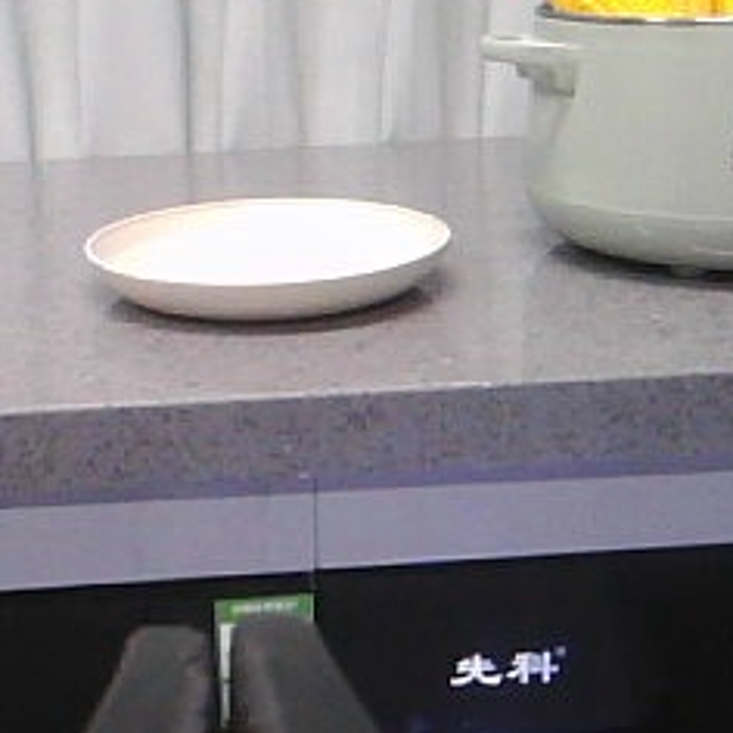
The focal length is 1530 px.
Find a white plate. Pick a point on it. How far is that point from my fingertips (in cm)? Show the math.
Where the fingertips would meet: pixel (216, 715), depth ~ 12.0 cm
White plate: pixel (259, 256), depth ~ 86.9 cm
Forward = object depth - fingertip depth = 86.9 - 12.0 = 74.9 cm
Right of the fingertips ~ 2.6 cm
Down from the fingertips ~ -7.3 cm
Total distance = sqrt(forward**2 + right**2 + down**2) = sqrt(74.9**2 + 2.6**2 + (-7.3)**2) = 75.3 cm
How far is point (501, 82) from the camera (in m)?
1.273
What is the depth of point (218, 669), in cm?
10.9
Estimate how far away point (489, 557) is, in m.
0.696
